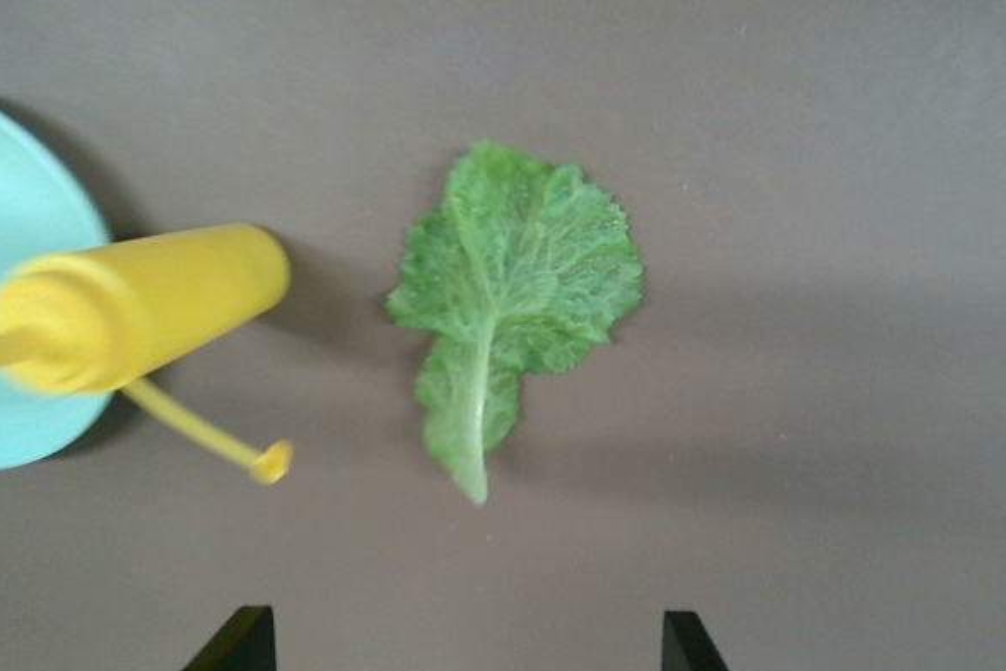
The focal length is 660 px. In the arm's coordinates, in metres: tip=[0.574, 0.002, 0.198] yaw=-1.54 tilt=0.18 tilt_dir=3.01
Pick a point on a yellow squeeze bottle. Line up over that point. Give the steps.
Yellow squeeze bottle: at (87, 321)
Spot straight below the gripper: (504, 391)
Error right in the image: about -0.121 m
Error up in the image: about 0.067 m
Image right, in the arm's axes = (cos(yaw), sin(yaw)) = (cos(-1.54), sin(-1.54)) = (0.031, -1.000)
Image up, in the arm's axes = (-sin(yaw), cos(yaw)) = (1.000, 0.031)
Move = error right * image right + error up * image up = -0.121 * (0.031, -1.000) + 0.067 * (1.000, 0.031) = (0.063, 0.123) m
New position = tip + move = (0.574, 0.002) + (0.063, 0.123) = (0.637, 0.125) m
Distance to move = sqrt(0.063^2 + 0.123^2) = 0.138 m
Lined up before the move (within 0.02 m)? 0.138 >= 0.02, so no
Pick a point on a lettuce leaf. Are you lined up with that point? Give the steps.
Lettuce leaf: at (523, 270)
Spot straight below the gripper: (504, 391)
Error right in the image: about 0.011 m
Error up in the image: about 0.064 m
Image right, in the arm's axes = (cos(yaw), sin(yaw)) = (cos(-1.54), sin(-1.54)) = (0.031, -1.000)
Image up, in the arm's axes = (-sin(yaw), cos(yaw)) = (1.000, 0.031)
Move = error right * image right + error up * image up = 0.011 * (0.031, -1.000) + 0.064 * (1.000, 0.031) = (0.064, -0.009) m
New position = tip + move = (0.574, 0.002) + (0.064, -0.009) = (0.638, -0.007) m
Distance to move = sqrt(0.064^2 + (-0.009)^2) = 0.065 m
Lined up (within 0.02 m)? 0.065 >= 0.02, so no
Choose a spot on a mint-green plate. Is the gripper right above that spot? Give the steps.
Mint-green plate: at (29, 210)
Spot straight below the gripper: (504, 391)
Error right in the image: about -0.238 m
Error up in the image: about 0.095 m
Image right, in the arm's axes = (cos(yaw), sin(yaw)) = (cos(-1.54), sin(-1.54)) = (0.031, -1.000)
Image up, in the arm's axes = (-sin(yaw), cos(yaw)) = (1.000, 0.031)
Move = error right * image right + error up * image up = -0.238 * (0.031, -1.000) + 0.095 * (1.000, 0.031) = (0.088, 0.241) m
New position = tip + move = (0.574, 0.002) + (0.088, 0.241) = (0.662, 0.243) m
Distance to move = sqrt(0.088^2 + 0.241^2) = 0.257 m
Lined up (within 0.02 m)? 0.257 >= 0.02, so no
